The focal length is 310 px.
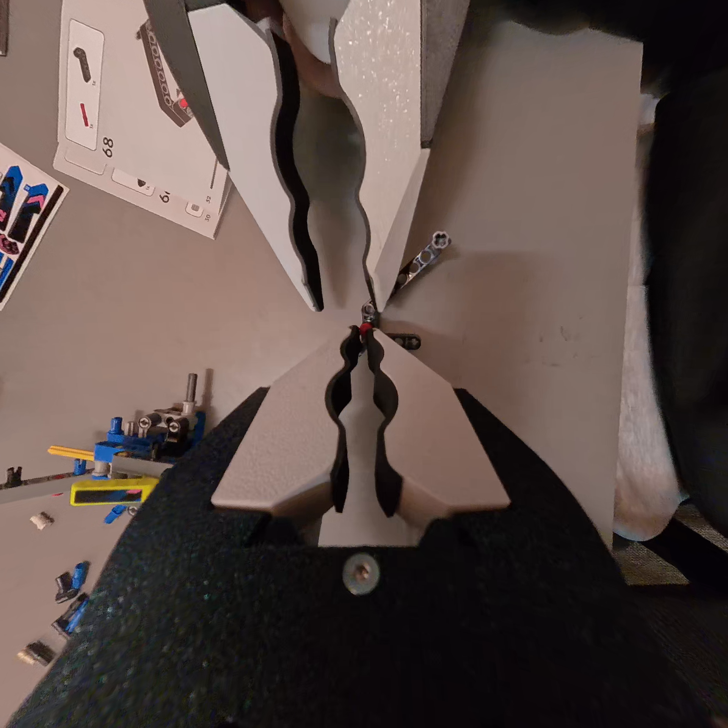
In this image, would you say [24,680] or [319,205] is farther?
[24,680]

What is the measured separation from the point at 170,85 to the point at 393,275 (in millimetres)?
162

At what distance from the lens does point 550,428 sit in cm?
17.8

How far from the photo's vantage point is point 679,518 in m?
0.352

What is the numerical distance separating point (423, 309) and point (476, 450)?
0.114 meters

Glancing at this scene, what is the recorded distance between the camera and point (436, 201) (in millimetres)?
174

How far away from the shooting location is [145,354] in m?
0.185

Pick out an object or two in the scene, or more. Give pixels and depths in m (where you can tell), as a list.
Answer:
- grey table [512,315]: 0.176 m
- dark grey holed beam [423,258]: 0.170 m
- small red pin [365,327]
- short black beam [405,339]
- sticker sheet [24,220]: 0.182 m
- instruction booklet [138,118]: 0.169 m

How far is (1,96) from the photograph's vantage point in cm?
17.9

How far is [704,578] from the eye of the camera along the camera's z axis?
289 mm

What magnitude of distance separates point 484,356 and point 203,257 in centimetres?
17.5

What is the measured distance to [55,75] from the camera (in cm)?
17.7

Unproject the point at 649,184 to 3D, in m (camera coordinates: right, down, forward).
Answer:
(0.167, -0.105, 0.179)

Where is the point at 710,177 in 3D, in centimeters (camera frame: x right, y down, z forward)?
(18.8, -10.1, 16.5)

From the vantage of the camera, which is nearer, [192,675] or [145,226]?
[192,675]

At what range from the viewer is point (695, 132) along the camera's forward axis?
0.168m

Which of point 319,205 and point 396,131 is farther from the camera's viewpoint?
point 319,205

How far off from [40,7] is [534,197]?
302mm
